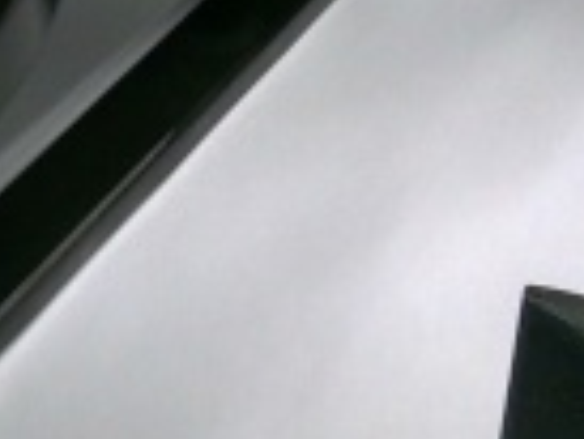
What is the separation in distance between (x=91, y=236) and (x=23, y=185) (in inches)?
0.96

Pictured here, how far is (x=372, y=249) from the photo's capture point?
262mm

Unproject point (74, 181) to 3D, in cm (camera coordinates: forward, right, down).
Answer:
(25.1, -6.0, -1.1)

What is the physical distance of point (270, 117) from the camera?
290mm

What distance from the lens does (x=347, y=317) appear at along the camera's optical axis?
24.7 centimetres

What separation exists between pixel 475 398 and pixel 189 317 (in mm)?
74

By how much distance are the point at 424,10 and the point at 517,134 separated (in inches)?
2.37

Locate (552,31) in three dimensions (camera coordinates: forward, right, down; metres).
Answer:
(0.325, 0.083, -0.060)

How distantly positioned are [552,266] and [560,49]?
8.9cm

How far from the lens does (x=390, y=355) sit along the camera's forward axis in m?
0.24

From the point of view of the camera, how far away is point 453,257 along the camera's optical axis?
0.26m

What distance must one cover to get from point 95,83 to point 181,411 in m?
0.12

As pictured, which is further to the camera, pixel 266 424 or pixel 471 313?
pixel 471 313

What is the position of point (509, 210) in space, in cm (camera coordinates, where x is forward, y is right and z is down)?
(27.5, 5.9, -0.2)

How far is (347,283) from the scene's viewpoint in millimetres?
253

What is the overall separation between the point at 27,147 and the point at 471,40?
0.15 meters

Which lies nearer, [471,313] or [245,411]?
[245,411]

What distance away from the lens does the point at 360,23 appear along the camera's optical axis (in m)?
0.32

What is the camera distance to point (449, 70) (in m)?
0.31

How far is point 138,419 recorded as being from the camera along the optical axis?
0.22 meters
